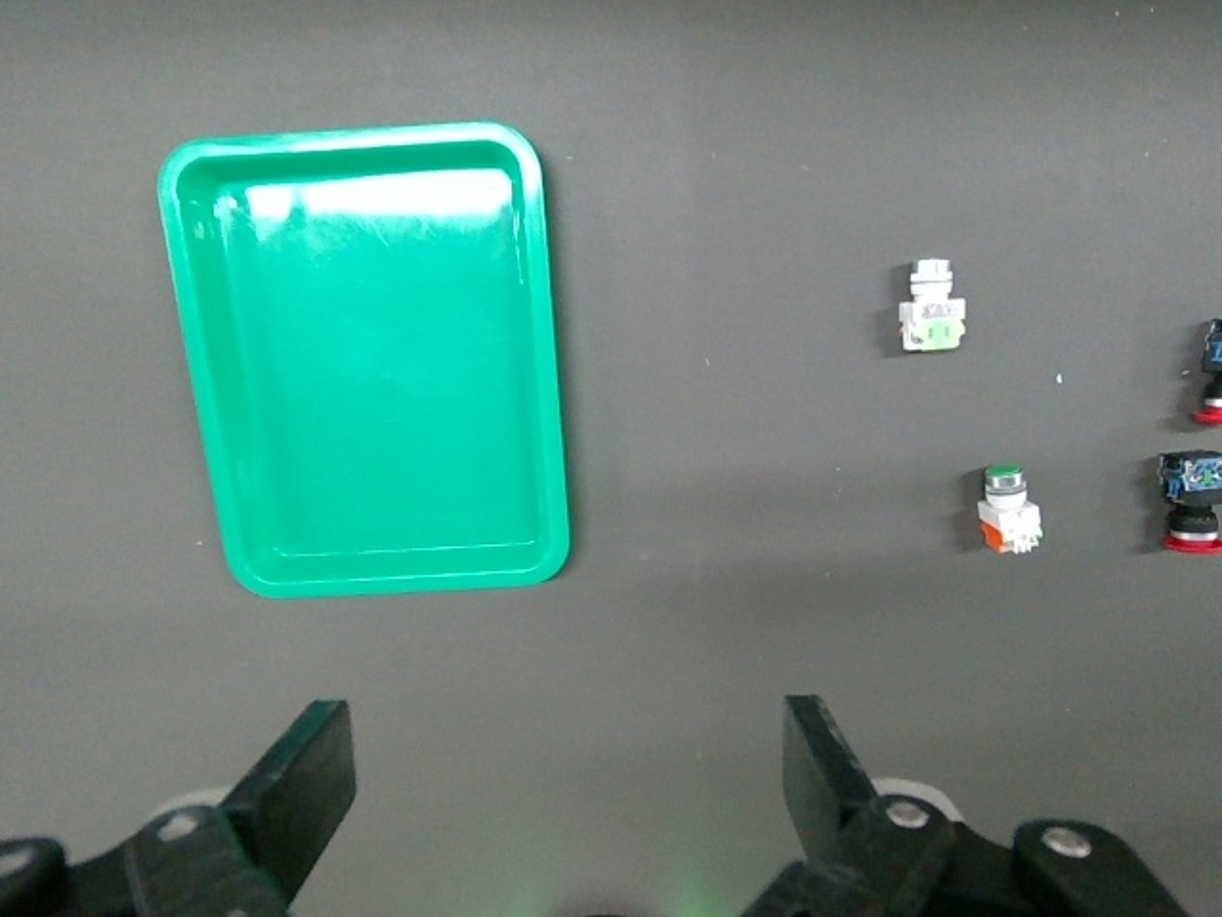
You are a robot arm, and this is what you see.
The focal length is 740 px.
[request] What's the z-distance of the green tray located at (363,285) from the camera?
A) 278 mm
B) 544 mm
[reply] B) 544 mm
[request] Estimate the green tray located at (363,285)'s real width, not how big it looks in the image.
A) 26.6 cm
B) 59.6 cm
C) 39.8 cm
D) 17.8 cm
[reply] A) 26.6 cm
